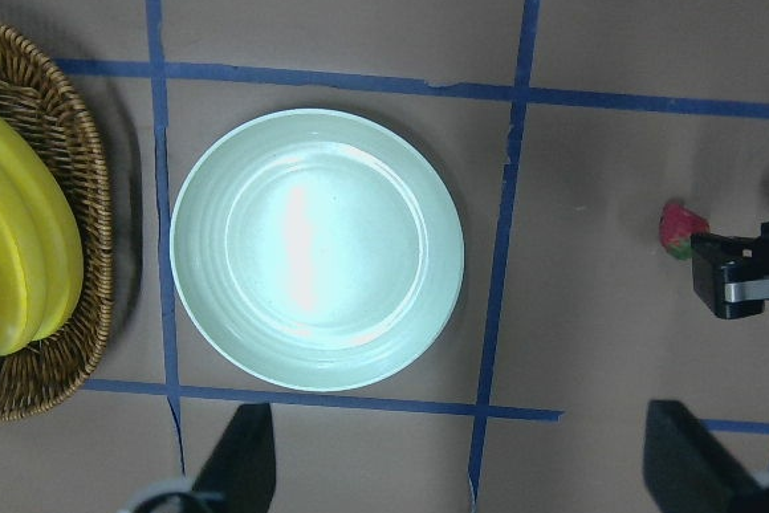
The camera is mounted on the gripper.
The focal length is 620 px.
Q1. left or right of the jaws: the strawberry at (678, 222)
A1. Right.

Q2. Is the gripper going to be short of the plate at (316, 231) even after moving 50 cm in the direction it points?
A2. No.

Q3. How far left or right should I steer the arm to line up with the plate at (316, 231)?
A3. Left 8.5 cm.

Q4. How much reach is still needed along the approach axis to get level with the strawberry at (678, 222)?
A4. 26.4 cm.

